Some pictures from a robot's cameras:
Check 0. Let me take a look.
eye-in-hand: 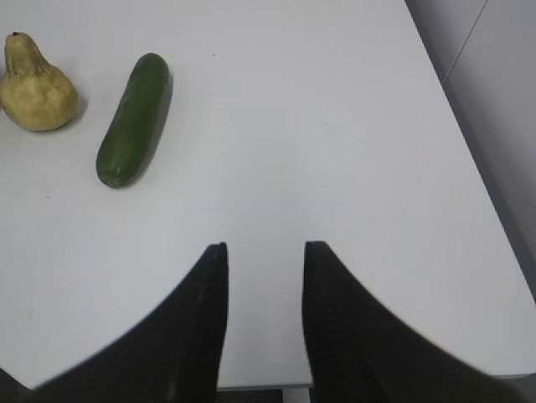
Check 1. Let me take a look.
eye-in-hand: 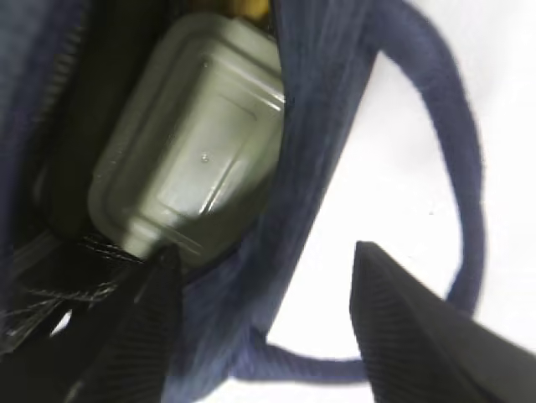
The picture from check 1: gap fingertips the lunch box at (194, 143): 13.1 centimeters
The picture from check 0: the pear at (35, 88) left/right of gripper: Left
